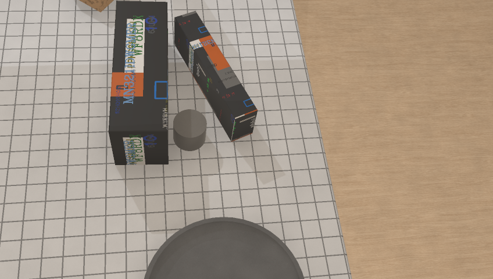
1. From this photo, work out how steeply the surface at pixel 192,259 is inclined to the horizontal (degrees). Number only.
0
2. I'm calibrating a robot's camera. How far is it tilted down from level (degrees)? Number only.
59
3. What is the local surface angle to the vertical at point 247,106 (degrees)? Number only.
90
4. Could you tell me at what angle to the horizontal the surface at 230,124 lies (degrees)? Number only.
90
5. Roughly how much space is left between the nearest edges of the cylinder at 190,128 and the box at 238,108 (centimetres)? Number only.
2.2
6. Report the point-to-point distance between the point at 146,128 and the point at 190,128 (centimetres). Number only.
6.7
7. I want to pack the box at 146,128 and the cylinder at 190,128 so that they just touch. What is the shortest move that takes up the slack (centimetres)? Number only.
0.6
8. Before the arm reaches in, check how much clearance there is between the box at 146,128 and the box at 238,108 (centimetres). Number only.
0.8
